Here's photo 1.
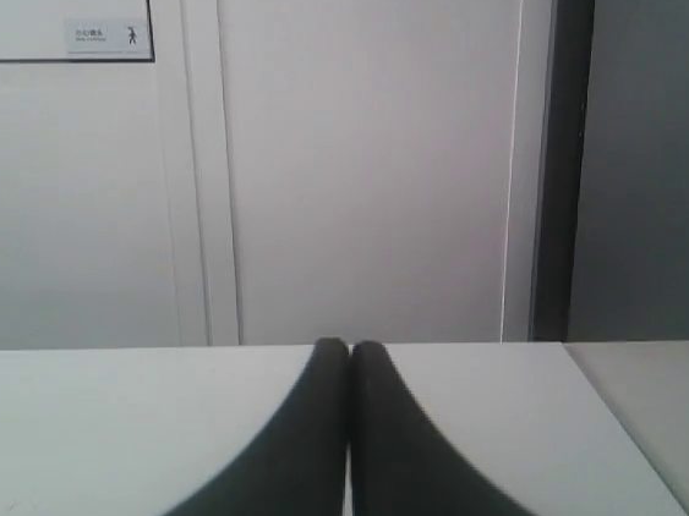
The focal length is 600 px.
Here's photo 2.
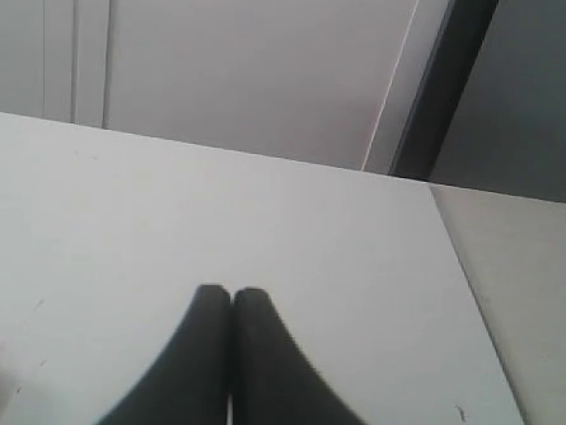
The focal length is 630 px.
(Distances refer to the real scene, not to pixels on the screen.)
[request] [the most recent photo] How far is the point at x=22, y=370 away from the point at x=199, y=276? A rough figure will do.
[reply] Roughly 175 millimetres
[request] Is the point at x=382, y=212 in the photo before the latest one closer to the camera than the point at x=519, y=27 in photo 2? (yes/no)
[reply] No
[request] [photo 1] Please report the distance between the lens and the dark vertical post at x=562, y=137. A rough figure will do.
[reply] Roughly 927 millimetres
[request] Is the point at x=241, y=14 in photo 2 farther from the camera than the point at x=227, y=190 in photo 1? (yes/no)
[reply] No
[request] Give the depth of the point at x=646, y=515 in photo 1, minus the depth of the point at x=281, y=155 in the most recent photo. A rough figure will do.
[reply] -449 millimetres
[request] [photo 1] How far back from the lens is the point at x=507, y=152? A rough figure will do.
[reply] Roughly 969 millimetres
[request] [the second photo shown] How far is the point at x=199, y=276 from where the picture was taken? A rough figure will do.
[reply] Roughly 589 millimetres
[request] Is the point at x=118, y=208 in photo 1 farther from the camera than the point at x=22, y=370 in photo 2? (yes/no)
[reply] Yes
